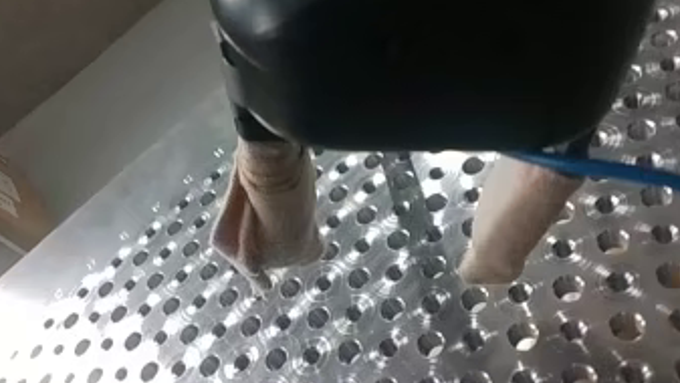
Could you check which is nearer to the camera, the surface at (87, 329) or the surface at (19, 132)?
surface at (87, 329)
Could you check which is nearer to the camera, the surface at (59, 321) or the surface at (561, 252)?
surface at (561, 252)
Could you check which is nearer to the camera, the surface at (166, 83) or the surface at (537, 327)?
surface at (537, 327)
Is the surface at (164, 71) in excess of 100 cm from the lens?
Yes
